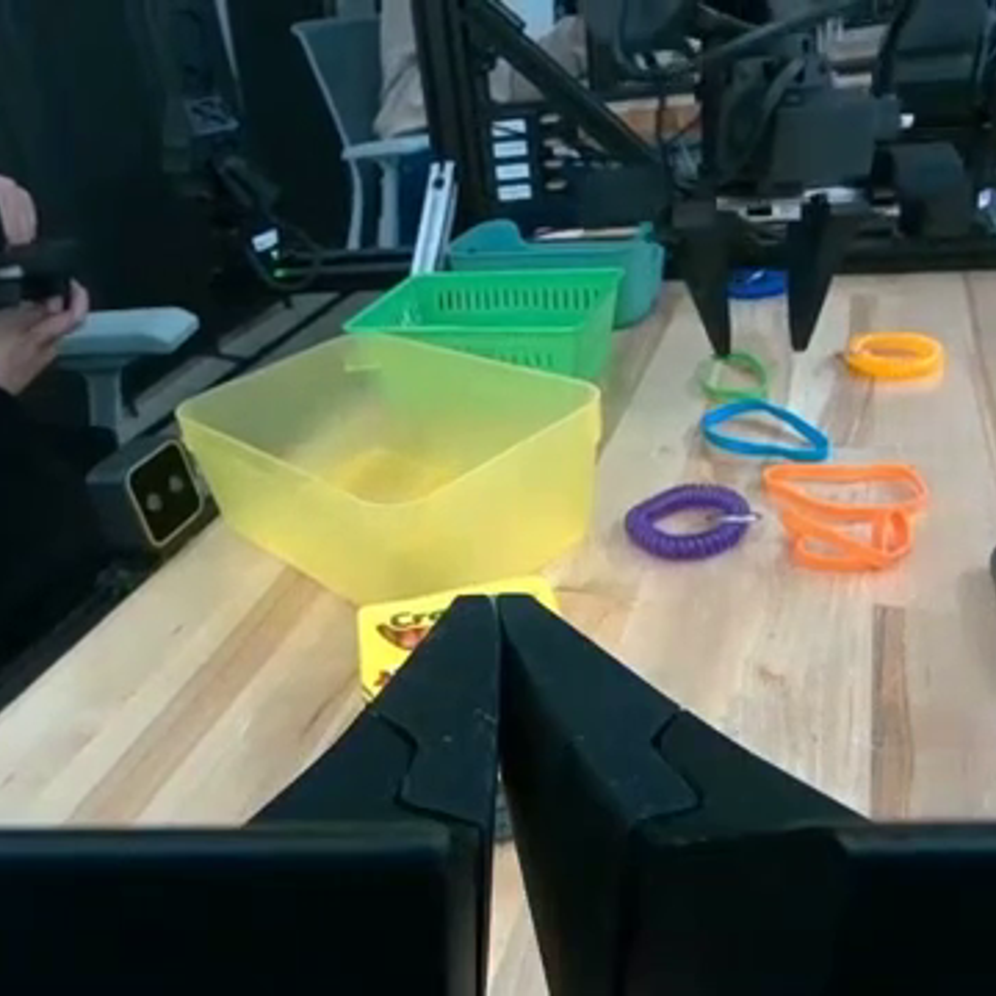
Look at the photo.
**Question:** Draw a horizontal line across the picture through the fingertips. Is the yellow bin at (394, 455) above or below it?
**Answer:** In the picture, the yellow bin at (394, 455) is above the fingertips.

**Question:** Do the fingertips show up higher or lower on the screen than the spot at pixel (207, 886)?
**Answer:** In the image, the fingertips appear higher than the spot at pixel (207, 886).

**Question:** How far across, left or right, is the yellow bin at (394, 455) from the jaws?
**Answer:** For the yellow bin: 1 in to the left.

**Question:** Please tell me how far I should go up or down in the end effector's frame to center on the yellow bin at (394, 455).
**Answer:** It's 4 in down.

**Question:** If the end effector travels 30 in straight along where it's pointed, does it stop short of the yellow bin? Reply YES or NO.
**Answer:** NO.

